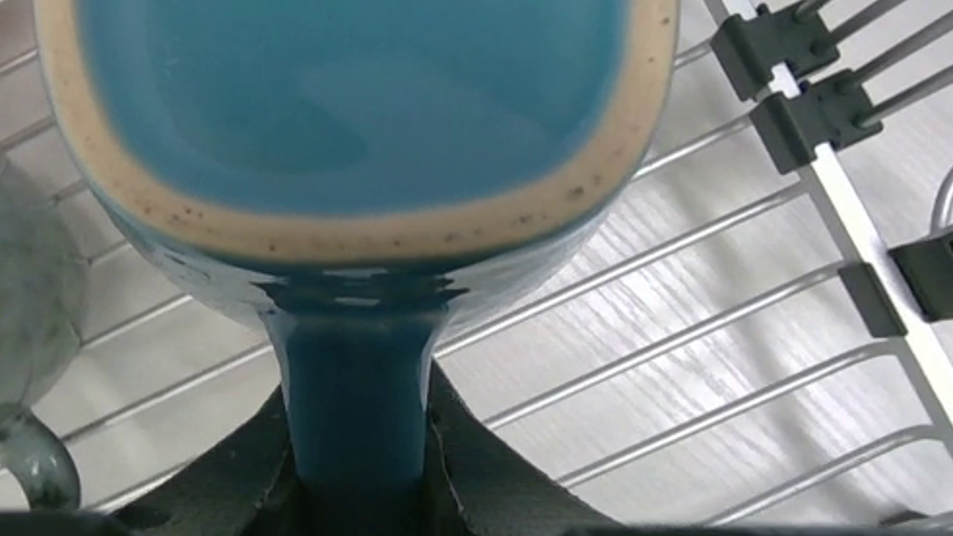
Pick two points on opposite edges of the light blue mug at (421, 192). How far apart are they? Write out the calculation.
Physical span ≈ 4.5 cm
Edges: (94, 192), (620, 192)
Span in pixels = 620 - 94 = 526 px
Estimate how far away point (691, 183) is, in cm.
25.4
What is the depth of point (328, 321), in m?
0.076
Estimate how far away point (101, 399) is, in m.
0.277
